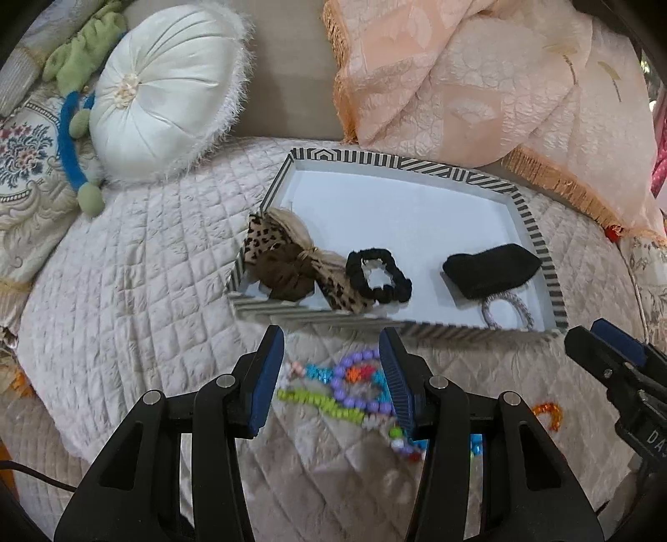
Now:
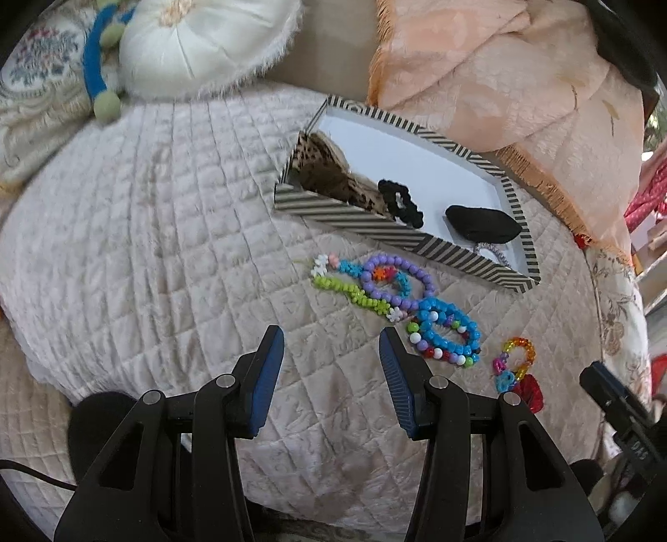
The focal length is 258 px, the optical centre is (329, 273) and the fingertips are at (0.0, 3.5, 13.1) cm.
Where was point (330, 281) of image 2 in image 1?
[293, 395]
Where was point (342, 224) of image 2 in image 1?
[309, 320]
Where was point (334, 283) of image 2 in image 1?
[298, 396]
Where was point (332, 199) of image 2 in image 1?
[286, 302]
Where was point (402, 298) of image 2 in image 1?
[380, 402]
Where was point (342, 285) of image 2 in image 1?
[307, 397]
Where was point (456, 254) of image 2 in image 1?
[452, 331]
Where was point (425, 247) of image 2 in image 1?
[412, 329]
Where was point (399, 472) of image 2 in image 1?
out of view
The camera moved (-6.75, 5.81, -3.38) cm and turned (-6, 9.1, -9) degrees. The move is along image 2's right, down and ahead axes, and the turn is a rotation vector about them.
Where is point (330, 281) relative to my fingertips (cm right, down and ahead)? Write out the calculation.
Same point in image 1: (293, 395)
Lens distortion: small
With the camera's turn undone = (293, 395) rotated by (6, -9.1, 9) degrees = (236, 357)
Shift in x = 236 - 330 = -94 px
Pixels from centre = 236 - 329 = -93 px
Depth = (focal length * move right - pixels from centre * move ahead) / shift = (258 * (-6.75) - (-93) * (-3.38)) / (-94) = (-1741.5 - 314.34) / (-94) = -2055.84 / (-94) = 21.9 cm
Right of the camera = (x - centre x) * depth / focal length = (330 - 329) * 21.9 / 258 = 0.1 cm
Down from the camera = (y - centre y) * depth / focal length = (281 - 273) * 21.9 / 258 = 0.7 cm
Offset = (right, down, depth) - fingertips = (0.1, 0.7, 21.9) - (0.0, 3.5, 13.1) = (0.1, -2.8, 8.8) cm
Is that point where the fingertips would close? no
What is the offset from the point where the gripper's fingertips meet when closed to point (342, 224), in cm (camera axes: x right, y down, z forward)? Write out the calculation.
Same point in image 1: (309, 320)
Lens distortion: small
With the camera's turn undone = (309, 320) rotated by (6, -9.1, 9) degrees = (262, 286)
Shift in x = 262 - 342 = -80 px
Pixels from centre = 262 - 329 = -67 px
Depth = (focal length * move right - pixels from centre * move ahead) / shift = (258 * (-6.75) - (-67) * (-3.38)) / (-80) = (-1741.5 - 226.46) / (-80) = -1967.96 / (-80) = 24.6 cm
Right of the camera = (x - centre x) * depth / focal length = (342 - 329) * 24.6 / 258 = 1.2 cm
Down from the camera = (y - centre y) * depth / focal length = (224 - 273) * 24.6 / 258 = -4.7 cm
Offset = (right, down, depth) - fingertips = (1.2, -4.7, 24.6) - (0.0, 3.5, 13.1) = (1.2, -8.2, 11.5) cm
Is that point where the fingertips would close? no
